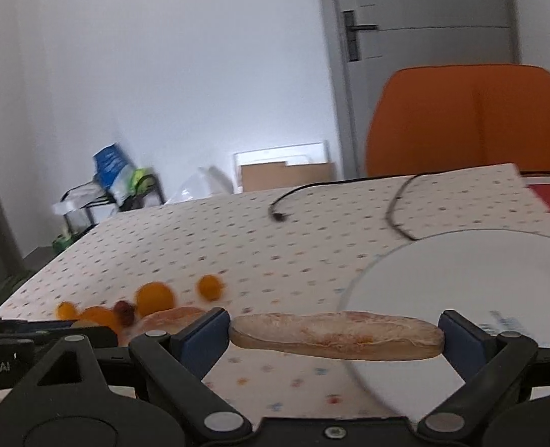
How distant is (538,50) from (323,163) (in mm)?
1099

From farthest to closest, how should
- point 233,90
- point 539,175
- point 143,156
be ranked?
1. point 143,156
2. point 233,90
3. point 539,175

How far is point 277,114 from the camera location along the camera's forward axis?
5.700ft

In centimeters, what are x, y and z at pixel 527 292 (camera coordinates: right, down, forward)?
(18.9, 5.4, 23.7)

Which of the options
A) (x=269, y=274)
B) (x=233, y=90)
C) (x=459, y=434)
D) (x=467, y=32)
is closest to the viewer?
(x=459, y=434)

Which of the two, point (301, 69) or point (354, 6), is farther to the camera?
point (301, 69)

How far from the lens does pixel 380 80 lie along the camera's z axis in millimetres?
1545

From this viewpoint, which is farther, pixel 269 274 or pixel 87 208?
pixel 87 208

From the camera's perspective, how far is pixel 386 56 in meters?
1.49

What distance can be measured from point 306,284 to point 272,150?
4.991 ft

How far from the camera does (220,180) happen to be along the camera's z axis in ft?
6.11

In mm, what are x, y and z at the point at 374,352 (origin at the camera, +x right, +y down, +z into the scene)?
(31, 43, 115)

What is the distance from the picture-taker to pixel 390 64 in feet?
4.93

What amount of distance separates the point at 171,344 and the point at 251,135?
177.1cm

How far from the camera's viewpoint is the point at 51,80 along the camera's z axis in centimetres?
191.0

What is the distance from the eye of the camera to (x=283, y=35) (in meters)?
1.57

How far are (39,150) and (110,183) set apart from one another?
2.747 ft

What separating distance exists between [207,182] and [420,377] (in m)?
1.61

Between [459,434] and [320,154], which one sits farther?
[320,154]

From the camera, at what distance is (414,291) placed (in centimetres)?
26.6

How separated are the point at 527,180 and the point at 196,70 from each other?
1634 mm

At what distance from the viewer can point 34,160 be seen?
217.7 cm

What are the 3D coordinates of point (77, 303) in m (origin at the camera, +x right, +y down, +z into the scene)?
(-0.233, 0.091, 0.391)
